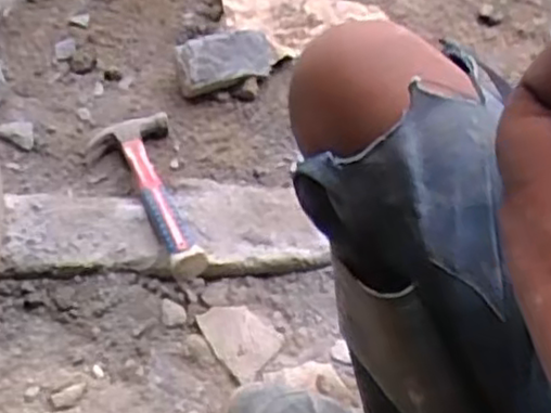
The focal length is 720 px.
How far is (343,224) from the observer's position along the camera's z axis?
544 millimetres

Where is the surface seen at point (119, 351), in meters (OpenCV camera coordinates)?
(-0.173, 0.160, 0.806)

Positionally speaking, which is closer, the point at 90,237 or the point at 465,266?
the point at 465,266

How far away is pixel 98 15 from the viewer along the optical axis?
1178mm

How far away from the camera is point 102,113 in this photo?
3.351ft

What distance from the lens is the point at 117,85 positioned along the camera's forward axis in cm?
107.9

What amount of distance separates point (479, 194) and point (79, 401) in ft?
1.57

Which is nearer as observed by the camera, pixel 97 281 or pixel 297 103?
pixel 297 103

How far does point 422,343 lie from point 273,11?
79.2 centimetres

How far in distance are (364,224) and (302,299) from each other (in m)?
0.36

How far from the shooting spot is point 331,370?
82.7 centimetres

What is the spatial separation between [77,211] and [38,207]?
4.9 centimetres

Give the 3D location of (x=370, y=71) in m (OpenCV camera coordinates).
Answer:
(0.068, -0.099, 0.531)

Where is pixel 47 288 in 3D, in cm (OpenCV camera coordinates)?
(-26.2, 9.5, 81.6)

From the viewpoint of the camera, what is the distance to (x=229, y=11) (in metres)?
1.15

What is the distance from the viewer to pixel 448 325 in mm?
536

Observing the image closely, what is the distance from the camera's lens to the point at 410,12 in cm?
127.0

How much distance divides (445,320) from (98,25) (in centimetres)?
83.9

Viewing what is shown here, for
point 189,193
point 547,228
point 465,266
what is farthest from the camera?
point 189,193

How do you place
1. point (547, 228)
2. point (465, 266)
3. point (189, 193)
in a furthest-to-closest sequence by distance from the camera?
point (189, 193), point (465, 266), point (547, 228)

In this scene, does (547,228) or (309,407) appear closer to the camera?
(547,228)

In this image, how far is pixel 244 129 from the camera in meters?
1.04

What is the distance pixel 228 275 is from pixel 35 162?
0.33 metres
